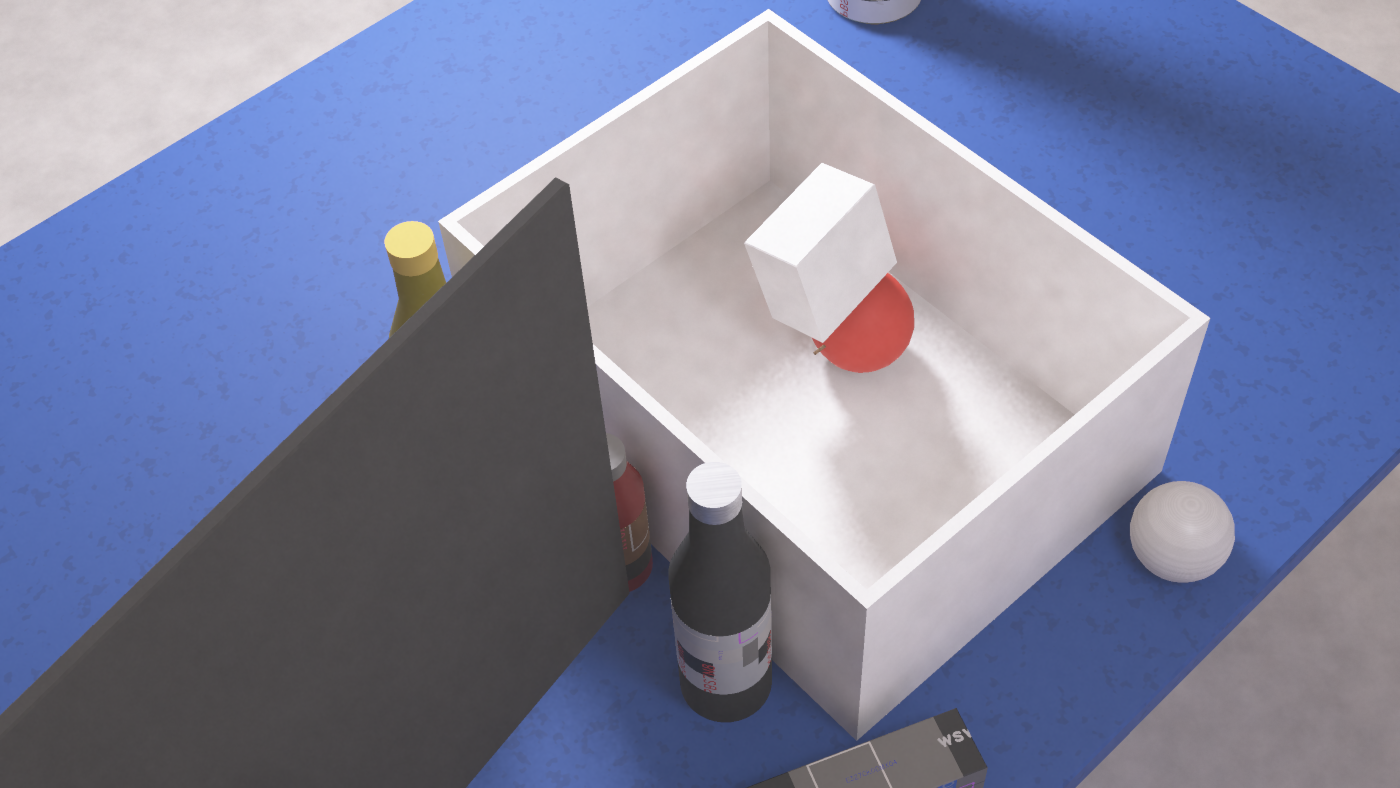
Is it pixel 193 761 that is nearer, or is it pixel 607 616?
pixel 193 761

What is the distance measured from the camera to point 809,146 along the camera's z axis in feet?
4.229

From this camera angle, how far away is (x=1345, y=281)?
1285mm

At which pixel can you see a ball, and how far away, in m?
(1182, 531), 1.090 m

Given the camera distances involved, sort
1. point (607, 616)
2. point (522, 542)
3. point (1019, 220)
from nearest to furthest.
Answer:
1. point (522, 542)
2. point (607, 616)
3. point (1019, 220)

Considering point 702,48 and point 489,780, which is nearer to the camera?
point 489,780

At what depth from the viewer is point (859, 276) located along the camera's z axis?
117.0 cm

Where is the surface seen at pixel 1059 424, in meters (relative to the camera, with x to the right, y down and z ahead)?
(0.256, 0.022, 1.214)

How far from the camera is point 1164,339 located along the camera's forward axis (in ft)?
3.567

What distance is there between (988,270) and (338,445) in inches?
24.14

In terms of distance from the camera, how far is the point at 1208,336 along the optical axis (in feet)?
4.131

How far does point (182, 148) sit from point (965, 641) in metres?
0.772

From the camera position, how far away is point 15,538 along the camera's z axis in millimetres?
1196

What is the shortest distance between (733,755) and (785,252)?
327mm

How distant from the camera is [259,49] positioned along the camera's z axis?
241.6 centimetres

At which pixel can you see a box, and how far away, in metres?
[822, 251], 1.127 metres

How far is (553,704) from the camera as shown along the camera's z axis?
1103 millimetres

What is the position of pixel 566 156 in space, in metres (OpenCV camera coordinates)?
(-0.092, -0.163, 1.167)

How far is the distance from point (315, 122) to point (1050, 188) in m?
0.611
